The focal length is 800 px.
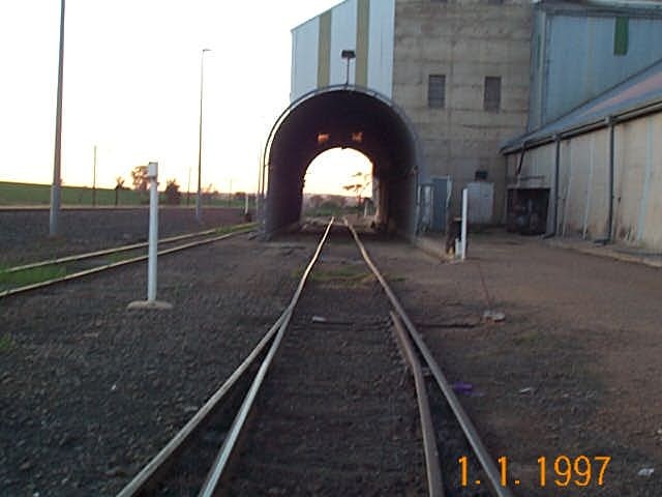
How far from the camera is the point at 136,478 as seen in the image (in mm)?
4465

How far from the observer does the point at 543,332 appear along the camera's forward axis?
1016cm

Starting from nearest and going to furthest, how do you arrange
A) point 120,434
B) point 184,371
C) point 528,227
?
point 120,434, point 184,371, point 528,227

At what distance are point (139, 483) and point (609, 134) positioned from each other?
22.6 m

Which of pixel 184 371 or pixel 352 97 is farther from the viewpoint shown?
pixel 352 97

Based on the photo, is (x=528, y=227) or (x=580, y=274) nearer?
(x=580, y=274)

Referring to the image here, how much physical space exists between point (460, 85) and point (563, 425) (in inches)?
1294

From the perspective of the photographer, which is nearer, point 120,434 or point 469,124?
point 120,434

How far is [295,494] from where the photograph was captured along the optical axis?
4.59 meters

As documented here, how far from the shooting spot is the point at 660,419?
623 centimetres

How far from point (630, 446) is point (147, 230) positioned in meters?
32.9

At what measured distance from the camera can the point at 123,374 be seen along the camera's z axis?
295 inches

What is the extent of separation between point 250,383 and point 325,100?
2803 cm

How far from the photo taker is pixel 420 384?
677cm

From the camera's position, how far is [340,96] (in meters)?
33.8

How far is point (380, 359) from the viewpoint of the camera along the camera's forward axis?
830 centimetres

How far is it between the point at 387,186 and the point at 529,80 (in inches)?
504

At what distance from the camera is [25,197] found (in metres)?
79.9

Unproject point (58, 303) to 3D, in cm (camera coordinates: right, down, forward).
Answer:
(-402, 82, 1188)

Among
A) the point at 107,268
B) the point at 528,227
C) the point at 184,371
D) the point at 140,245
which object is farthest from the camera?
the point at 528,227

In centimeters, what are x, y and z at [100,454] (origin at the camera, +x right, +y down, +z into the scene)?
(-150, 134, 523)

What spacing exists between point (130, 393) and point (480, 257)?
16709 mm

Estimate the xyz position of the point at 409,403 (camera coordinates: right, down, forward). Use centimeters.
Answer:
(63, 126, 654)
